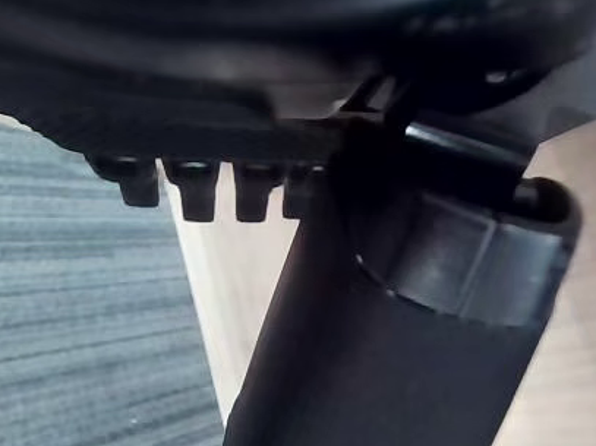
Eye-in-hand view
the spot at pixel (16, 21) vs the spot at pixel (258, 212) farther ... the spot at pixel (258, 212)
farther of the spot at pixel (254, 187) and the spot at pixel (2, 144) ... the spot at pixel (2, 144)
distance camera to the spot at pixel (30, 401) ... 0.386 m
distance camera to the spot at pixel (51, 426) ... 0.387 m
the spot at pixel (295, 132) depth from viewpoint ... 0.076 m
